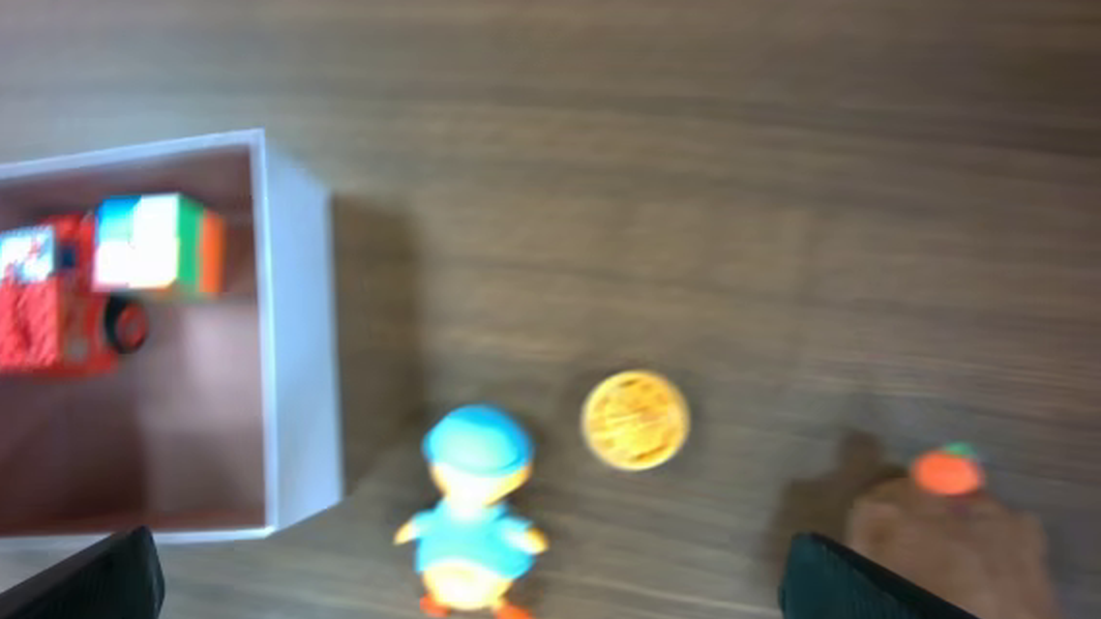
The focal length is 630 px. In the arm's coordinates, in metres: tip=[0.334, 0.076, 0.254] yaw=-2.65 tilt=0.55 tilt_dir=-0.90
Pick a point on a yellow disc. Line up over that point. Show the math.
Yellow disc: pixel (633, 414)
Where the gripper would land: (528, 444)
Error right in the picture: about 0.055 m
Error up in the picture: about 0.016 m
Picture right, in the arm's axes = (cos(yaw), sin(yaw)) = (cos(-2.65), sin(-2.65)) = (-0.882, -0.472)
Picture up, in the arm's axes = (-sin(yaw), cos(yaw)) = (0.472, -0.882)
Move = error right * picture right + error up * picture up = 0.055 * (-0.882, -0.472) + 0.016 * (0.472, -0.882) = (-0.041, -0.040) m
Target = tip + move = (0.334, 0.076) + (-0.041, -0.040) = (0.293, 0.036) m
Length of the move = sqrt((-0.041)^2 + (-0.040)^2) = 0.057 m
Lined up already (within 0.02 m)? 0.057 >= 0.02, so no
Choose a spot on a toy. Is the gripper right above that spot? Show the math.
Toy: pixel (478, 544)
Where the gripper would land: (528, 444)
Error right in the picture: about -0.026 m
Error up in the picture: about -0.050 m
Picture right, in the arm's axes = (cos(yaw), sin(yaw)) = (cos(-2.65), sin(-2.65)) = (-0.882, -0.472)
Picture up, in the arm's axes = (-sin(yaw), cos(yaw)) = (0.472, -0.882)
Move = error right * picture right + error up * picture up = -0.026 * (-0.882, -0.472) + (-0.050) * (0.472, -0.882) = (-0.001, 0.056) m
Target = tip + move = (0.334, 0.076) + (-0.001, 0.056) = (0.333, 0.132) m
Length of the move = sqrt((-0.001)^2 + 0.056^2) = 0.056 m
Lined up (within 0.02 m)? 0.056 >= 0.02, so no
